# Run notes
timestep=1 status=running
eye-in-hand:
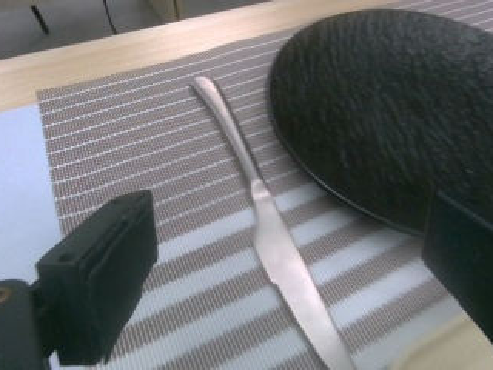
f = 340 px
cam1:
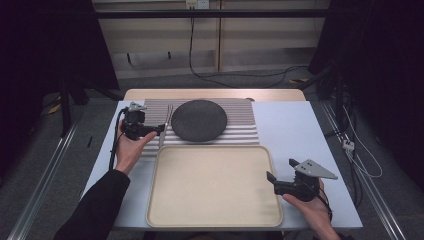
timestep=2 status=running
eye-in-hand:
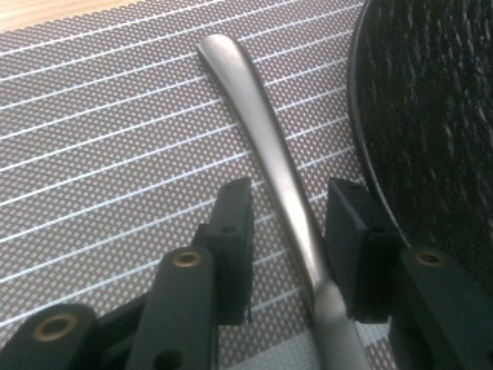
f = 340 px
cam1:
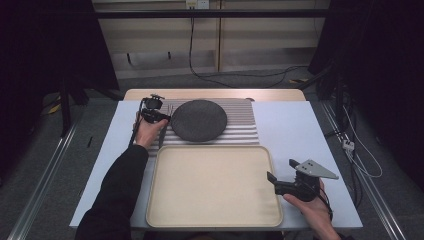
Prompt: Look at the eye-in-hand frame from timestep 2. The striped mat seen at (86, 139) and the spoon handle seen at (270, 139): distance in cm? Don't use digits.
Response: Seven centimetres.

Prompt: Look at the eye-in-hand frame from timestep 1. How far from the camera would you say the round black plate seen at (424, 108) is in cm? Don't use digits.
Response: Twenty-three centimetres.

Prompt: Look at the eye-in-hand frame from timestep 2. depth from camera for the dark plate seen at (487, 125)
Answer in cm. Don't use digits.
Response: Twelve centimetres.

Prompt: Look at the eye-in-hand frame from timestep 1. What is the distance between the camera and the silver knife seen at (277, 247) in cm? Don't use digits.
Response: Eighteen centimetres.

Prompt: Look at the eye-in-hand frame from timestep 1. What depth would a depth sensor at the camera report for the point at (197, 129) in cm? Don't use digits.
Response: Twenty-three centimetres.

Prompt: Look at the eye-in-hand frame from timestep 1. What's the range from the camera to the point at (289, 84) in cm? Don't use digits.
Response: Twenty-three centimetres.

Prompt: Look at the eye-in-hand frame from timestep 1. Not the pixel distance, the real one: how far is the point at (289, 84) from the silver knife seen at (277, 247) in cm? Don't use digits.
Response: Eleven centimetres.

